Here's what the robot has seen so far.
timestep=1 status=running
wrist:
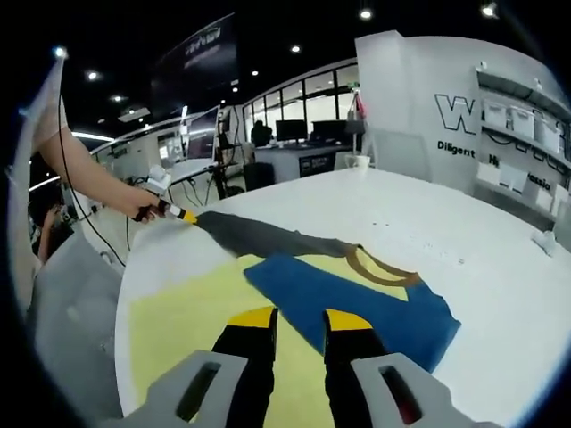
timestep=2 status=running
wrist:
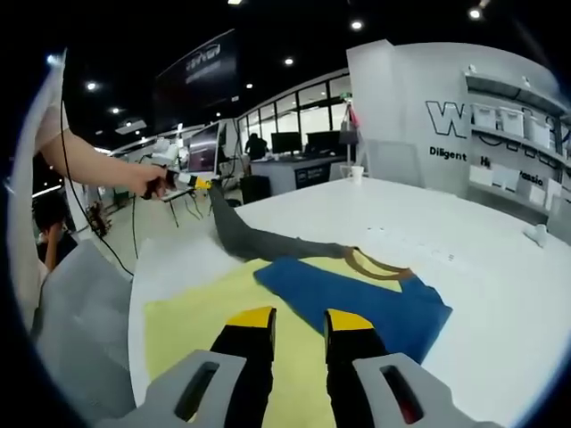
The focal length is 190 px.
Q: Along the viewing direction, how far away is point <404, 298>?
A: It's 23.5 cm away.
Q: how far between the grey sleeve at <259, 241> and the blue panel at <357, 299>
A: That's roughly 27.7 cm.
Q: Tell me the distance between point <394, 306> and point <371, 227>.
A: They're about 27.5 cm apart.
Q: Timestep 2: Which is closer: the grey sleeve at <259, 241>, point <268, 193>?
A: The grey sleeve at <259, 241> is the nearer one.
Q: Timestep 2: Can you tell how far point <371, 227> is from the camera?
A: Looks like 47.3 cm.
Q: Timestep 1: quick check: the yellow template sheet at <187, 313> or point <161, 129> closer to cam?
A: The yellow template sheet at <187, 313> is in front.
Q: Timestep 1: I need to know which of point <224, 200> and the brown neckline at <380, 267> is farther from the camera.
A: My answer is point <224, 200>.
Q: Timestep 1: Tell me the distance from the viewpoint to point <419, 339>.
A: About 15.6 cm from the camera.
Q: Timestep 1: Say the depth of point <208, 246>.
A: Around 38.6 cm.
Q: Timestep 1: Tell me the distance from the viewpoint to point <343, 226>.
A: 42.8 cm, roughly.
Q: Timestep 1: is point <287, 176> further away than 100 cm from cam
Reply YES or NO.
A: YES
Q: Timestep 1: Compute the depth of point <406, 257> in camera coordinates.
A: Depth: 30.5 cm.
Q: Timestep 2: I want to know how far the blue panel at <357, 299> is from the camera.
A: Around 25.4 cm.
